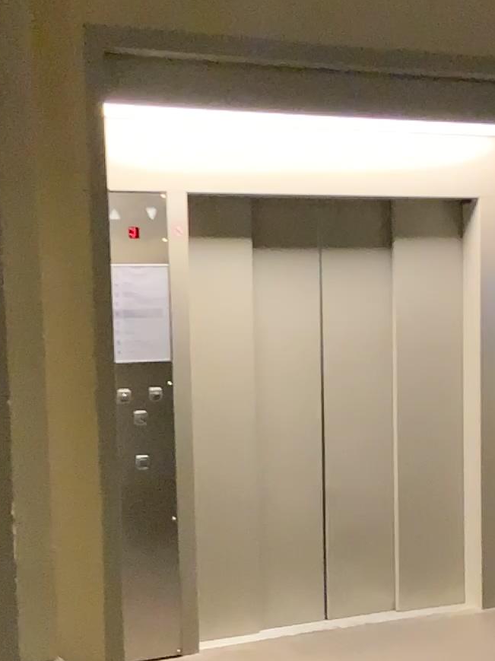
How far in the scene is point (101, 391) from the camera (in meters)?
4.86

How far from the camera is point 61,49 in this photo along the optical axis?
4.87m

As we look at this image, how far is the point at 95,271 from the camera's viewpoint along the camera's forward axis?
15.9 ft

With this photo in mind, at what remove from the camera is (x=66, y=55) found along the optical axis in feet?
16.0

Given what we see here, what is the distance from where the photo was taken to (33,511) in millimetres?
4602

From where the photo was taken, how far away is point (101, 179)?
195 inches
